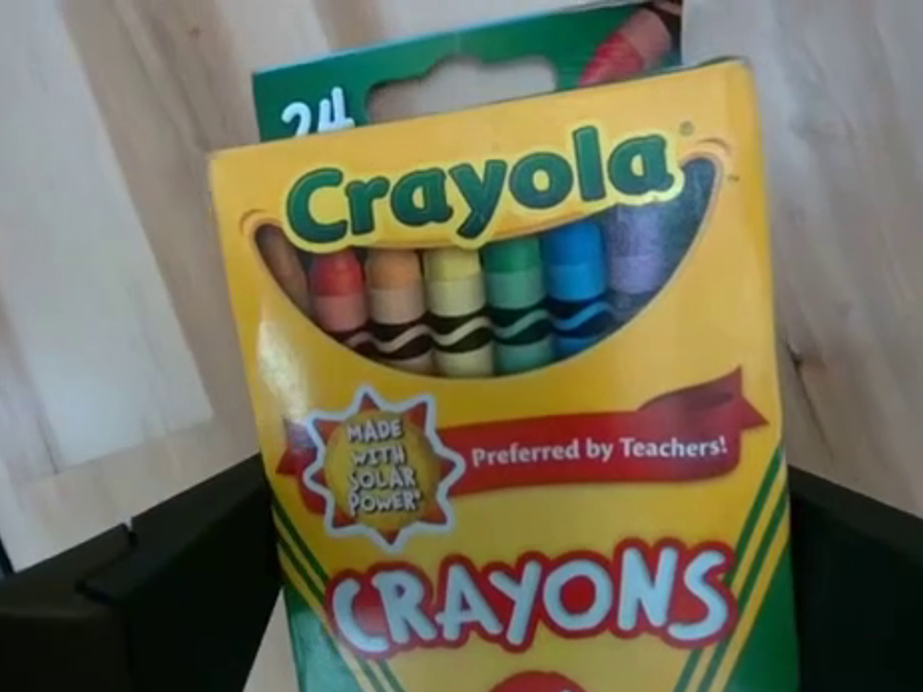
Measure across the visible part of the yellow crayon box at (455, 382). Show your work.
True size ≈ 6.4 cm
Edges: (252, 400), (774, 356)
Apparent size = √((774 - 252)² + (400 - 356)²) = 524 px
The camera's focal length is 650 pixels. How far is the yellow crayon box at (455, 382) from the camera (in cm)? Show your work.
Depth = focal length · true size / apparent size = 650 · 6.4 / 524 = 7.9 cm
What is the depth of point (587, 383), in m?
0.077
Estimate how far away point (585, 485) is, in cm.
7.8
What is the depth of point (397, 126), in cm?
7.8
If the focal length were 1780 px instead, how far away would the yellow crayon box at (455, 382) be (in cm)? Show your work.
Depth = focal length · true size / apparent size = 1780 · 6.4 / 524 = 21.7 cm
